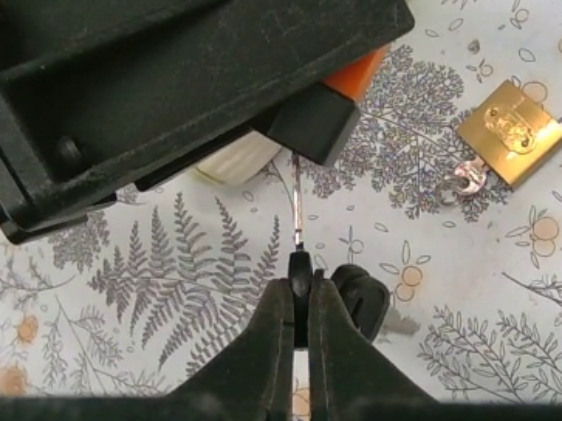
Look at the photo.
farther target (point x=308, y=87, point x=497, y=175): point x=497, y=175
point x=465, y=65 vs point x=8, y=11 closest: point x=8, y=11
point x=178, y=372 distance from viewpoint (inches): 13.2
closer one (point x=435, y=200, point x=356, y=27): point x=356, y=27
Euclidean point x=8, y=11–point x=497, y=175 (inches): 8.0
